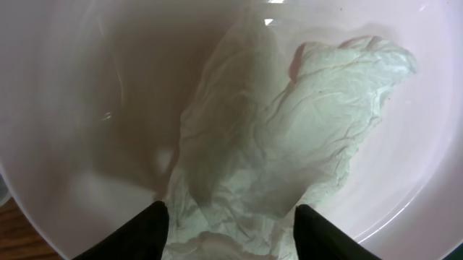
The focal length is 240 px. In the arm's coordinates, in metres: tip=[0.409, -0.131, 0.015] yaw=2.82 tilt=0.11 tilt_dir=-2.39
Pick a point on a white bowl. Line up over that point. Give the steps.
White bowl: at (87, 49)
Going straight down, the gripper lands at: (229, 211)
Gap right in the picture: about -0.046 m
Gap up in the picture: about 0.063 m
Picture right, in the arm's axes = (cos(yaw), sin(yaw)) = (cos(2.82), sin(2.82)) = (-0.949, 0.316)
Picture up, in the arm's axes = (-sin(yaw), cos(yaw)) = (-0.316, -0.949)
Move = gap right * picture right + gap up * picture up = -0.046 * (-0.949, 0.316) + 0.063 * (-0.316, -0.949) = (0.024, -0.074) m
New position = tip + move = (0.409, -0.131) + (0.024, -0.074) = (0.433, -0.205) m
Distance to move = sqrt(0.024^2 + (-0.074)^2) = 0.078 m
Already lined up (within 0.02 m)? 0.078 >= 0.02, so no
